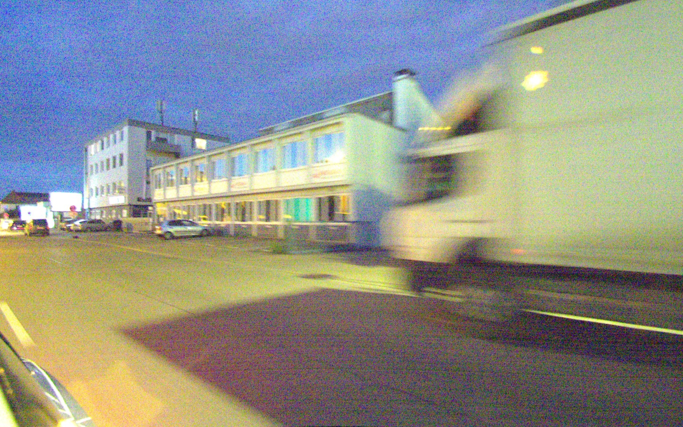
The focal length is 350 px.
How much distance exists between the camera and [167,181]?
3543cm

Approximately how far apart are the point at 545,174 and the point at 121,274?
472 inches

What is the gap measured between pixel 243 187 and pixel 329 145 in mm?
7487

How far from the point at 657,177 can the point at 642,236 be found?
562mm

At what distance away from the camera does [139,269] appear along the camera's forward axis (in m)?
12.6

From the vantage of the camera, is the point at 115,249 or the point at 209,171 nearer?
the point at 115,249

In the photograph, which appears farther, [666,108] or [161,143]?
[161,143]

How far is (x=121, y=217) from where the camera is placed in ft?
147

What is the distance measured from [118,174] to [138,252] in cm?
2982

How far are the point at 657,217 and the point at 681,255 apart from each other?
0.38 meters

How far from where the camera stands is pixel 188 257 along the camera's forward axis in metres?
17.8

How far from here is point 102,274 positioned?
11.4 metres

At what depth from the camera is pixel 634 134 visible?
3530mm

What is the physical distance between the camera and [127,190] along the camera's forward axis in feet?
140

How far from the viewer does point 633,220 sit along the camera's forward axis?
11.5 ft

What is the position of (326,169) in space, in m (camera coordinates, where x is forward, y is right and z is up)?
(20.02, -0.56, 2.34)

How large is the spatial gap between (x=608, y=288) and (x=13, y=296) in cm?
1053

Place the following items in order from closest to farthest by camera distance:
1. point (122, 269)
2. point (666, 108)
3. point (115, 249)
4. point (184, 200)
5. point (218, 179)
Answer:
point (666, 108), point (122, 269), point (115, 249), point (218, 179), point (184, 200)

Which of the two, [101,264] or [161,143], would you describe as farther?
[161,143]

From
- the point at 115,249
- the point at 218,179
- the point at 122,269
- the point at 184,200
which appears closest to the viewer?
the point at 122,269

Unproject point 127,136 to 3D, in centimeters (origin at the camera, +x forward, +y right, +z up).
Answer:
(4269, -2506, 888)

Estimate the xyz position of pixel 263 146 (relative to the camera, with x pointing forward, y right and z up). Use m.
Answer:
(23.99, -4.91, 4.34)

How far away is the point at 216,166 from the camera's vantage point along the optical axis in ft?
93.8
